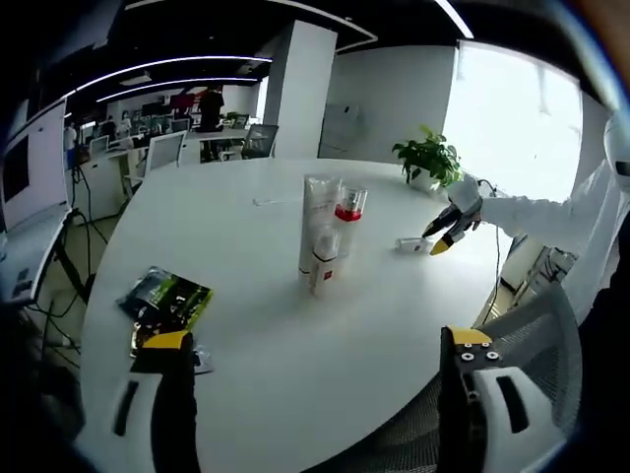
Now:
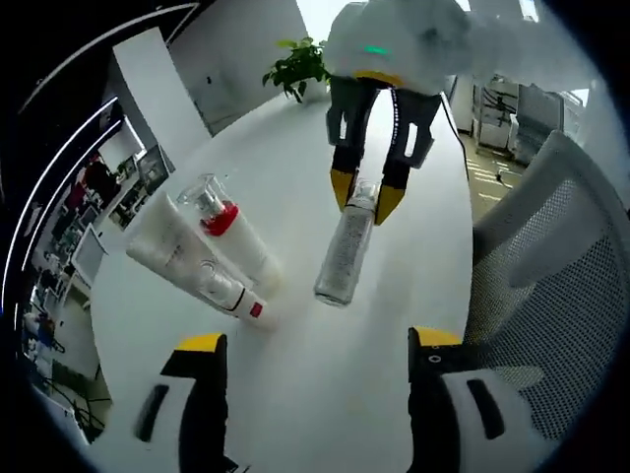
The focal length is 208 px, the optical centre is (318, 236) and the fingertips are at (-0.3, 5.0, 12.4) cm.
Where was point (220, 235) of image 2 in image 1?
[343, 220]
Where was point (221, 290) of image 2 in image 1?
[329, 245]
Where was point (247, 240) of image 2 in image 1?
[350, 236]
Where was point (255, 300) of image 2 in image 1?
[332, 269]
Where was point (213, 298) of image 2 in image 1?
[319, 245]
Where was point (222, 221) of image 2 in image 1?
[349, 215]
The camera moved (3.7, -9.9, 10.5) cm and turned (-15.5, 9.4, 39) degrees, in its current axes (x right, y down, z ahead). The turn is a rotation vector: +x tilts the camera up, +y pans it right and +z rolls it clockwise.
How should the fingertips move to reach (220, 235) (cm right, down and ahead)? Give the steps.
In image 1: (343, 220)
Lens distortion: small
With the camera's turn undone = (343, 220) rotated by (15.5, -9.4, -39) degrees = (276, 163)
Disparity in y = 163 − 235 = -72 px
Pixels from centre = 163 − 236 = -73 px
Depth = (focal length × move down − pixels from centre × move ahead) / disparity = (208 × (-9.9) − (-73) × 10.5) / (-72) = (-2059.2 − (-766.5)) / (-72) = -1292.7 / (-72) = 18.0 cm
Right of the camera ≈ -9.2 cm
Down from the camera ≈ -0.2 cm
Offset = (right, down, depth) − fingertips = (-9.2, -0.2, 18.0) − (-0.3, 5.0, 12.4) = (-8.9, -5.2, 5.6) cm
If I closed now, would that point be between the fingertips? no
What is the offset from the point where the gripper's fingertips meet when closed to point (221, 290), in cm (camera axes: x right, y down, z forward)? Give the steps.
In image 1: (329, 245)
Lens distortion: small
With the camera's turn undone = (329, 245) rotated by (15.5, -9.4, -39) degrees = (281, 194)
Disparity in y = 194 − 290 = -96 px
Pixels from centre = 194 − 236 = -42 px
Depth = (focal length × move down − pixels from centre × move ahead) / disparity = (208 × (-9.9) − (-42) × 10.5) / (-96) = (-2059.2 − (-441)) / (-96) = -1618.2 / (-96) = 16.9 cm
Right of the camera ≈ -8.7 cm
Down from the camera ≈ 4.8 cm
Offset = (right, down, depth) − fingertips = (-8.7, 4.8, 16.9) − (-0.3, 5.0, 12.4) = (-8.4, -0.2, 4.5) cm
If I closed now, would that point be between the fingertips? no
